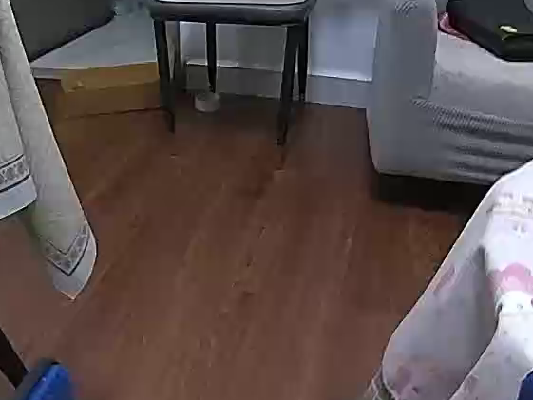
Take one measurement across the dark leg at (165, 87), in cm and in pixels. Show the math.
True span ≈ 29.9 cm
Edges: (159, 19), (170, 130)
Span in pixels = √((170 - 159)² + (130 - 19)²) = 112 px
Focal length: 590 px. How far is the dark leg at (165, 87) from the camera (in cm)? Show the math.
Distance from the camera = focal length × true span / span in pixels = 590 × 29.9 / 112 = 157.5 cm
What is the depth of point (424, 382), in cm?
43.6
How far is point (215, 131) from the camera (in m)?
1.716
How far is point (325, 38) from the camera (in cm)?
180.6
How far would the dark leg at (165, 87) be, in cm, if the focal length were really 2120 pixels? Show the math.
Distance from the camera = focal length × true span / span in pixels = 2120 × 29.9 / 112 = 566.0 cm
